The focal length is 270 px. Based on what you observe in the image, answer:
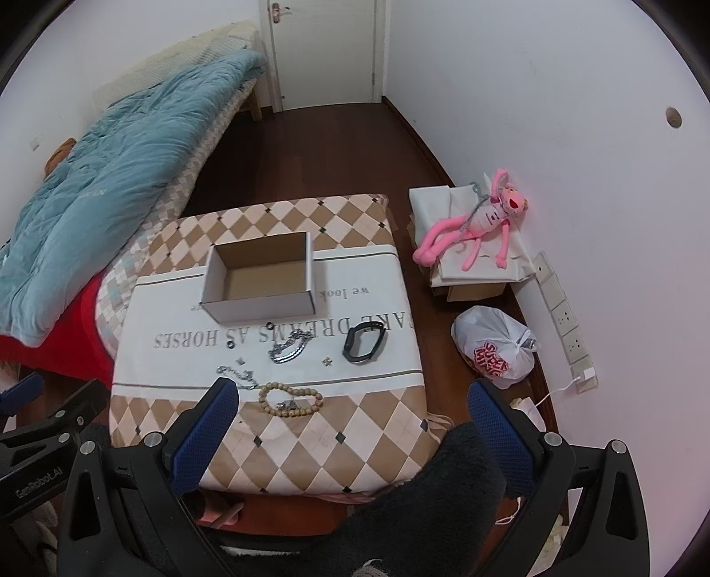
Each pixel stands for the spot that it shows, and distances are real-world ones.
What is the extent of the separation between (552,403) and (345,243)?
0.820m

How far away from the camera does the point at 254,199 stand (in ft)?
4.118

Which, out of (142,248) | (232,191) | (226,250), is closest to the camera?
(226,250)

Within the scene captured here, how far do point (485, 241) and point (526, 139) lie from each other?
1.290 ft

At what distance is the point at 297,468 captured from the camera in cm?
32.5

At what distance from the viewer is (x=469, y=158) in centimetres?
97.7

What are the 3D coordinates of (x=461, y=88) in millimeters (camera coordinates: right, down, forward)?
(466, -914, 833)

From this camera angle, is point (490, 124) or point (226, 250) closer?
point (226, 250)

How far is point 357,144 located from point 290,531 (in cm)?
192.3

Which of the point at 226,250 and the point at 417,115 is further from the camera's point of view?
the point at 417,115

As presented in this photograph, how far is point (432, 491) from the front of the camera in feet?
0.912

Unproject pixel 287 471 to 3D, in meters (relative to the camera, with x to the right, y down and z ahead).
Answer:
(-0.091, 0.235, 0.322)

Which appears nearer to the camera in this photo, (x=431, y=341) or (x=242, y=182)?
(x=431, y=341)

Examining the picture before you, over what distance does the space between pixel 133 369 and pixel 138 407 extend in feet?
0.252

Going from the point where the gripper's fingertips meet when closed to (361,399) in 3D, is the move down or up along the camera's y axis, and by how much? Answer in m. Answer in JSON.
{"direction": "down", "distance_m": 0.103}

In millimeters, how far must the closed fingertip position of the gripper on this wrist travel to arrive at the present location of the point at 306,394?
276

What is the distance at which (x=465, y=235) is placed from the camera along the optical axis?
2.794ft

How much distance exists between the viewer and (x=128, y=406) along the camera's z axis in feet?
1.143

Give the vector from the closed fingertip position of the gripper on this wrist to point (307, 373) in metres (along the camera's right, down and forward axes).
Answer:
(-0.068, 0.069, 0.268)

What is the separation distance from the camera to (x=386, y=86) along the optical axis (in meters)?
1.738

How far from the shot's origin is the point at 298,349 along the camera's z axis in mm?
414

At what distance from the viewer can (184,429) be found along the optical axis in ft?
0.227

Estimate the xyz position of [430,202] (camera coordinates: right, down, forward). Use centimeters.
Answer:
(28.5, -36.4, 92.4)

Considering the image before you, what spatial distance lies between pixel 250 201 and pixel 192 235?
0.799m

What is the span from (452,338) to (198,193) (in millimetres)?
1502

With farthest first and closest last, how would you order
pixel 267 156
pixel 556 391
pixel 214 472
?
pixel 267 156 → pixel 556 391 → pixel 214 472

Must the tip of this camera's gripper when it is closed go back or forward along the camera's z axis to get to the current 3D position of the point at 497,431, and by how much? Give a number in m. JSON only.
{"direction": "back", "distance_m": 0.050}
